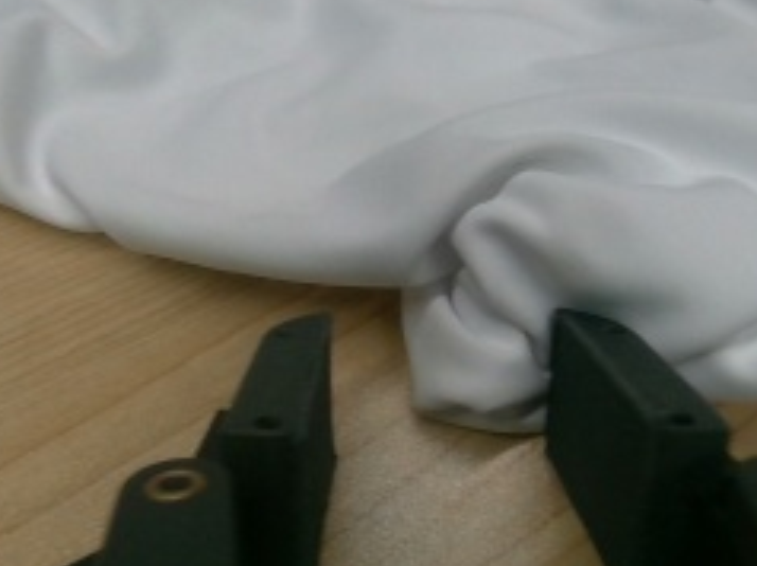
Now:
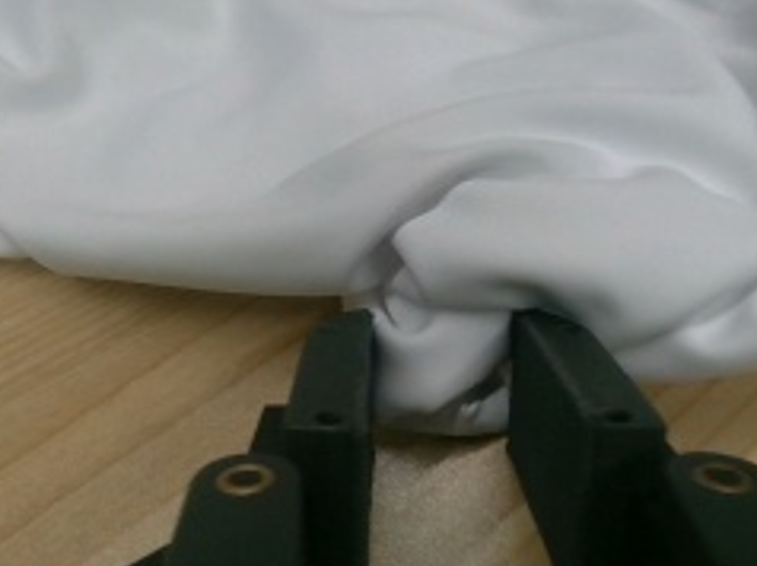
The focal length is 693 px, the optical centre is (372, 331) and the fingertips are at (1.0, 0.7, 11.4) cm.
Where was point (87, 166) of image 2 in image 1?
[166, 144]
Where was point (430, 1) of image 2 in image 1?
[509, 0]
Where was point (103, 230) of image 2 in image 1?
[179, 206]
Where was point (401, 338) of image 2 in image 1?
[460, 330]
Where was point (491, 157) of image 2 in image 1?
[550, 149]
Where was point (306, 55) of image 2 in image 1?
[380, 46]
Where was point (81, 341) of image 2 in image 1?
[151, 312]
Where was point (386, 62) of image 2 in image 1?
[465, 55]
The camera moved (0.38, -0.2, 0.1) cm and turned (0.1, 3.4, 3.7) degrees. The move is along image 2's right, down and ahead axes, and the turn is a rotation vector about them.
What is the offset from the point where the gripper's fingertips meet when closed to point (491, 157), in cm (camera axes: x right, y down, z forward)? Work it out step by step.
Same point in image 1: (550, 149)
Lens distortion: too large to triangulate
Estimated depth ≈ 9.6 cm
Right of the camera = (x - centre x) * depth / focal length = (491 - 372) * 9.6 / 693 = 1.6 cm
Down from the camera = (y - centre y) * depth / focal length = (157 - 331) * 9.6 / 693 = -2.4 cm
From the fingertips = (right, down, depth) - fingertips = (1.6, -2.4, 9.6) - (1.0, 0.7, 11.4) = (0.6, -3.1, -1.8) cm
Between the fingers? no
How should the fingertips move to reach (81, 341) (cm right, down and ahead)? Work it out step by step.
Same point in image 1: (151, 312)
Lens distortion: small
Without the rotation = (151, 312) rotated by (-0.1, -3.4, -3.7) degrees = (104, 329)
Shift in x = 104 - 81 = 23 px
Pixels from centre = 104 - 372 = -268 px
Depth = (focal length * move right - pixels from centre * move ahead) / shift = (693 * 0.38 - (-268) * 0.1) / 23 = (263.34 - (-26.8)) / 23 = 290.14 / 23 = 12.6 cm
Right of the camera = (x - centre x) * depth / focal length = (81 - 372) * 12.6 / 693 = -5.3 cm
Down from the camera = (y - centre y) * depth / focal length = (341 - 331) * 12.6 / 693 = 0.2 cm
From the fingertips = (right, down, depth) - fingertips = (-5.3, 0.2, 12.6) - (1.0, 0.7, 11.4) = (-6.3, -0.5, 1.2) cm
Between the fingers? no
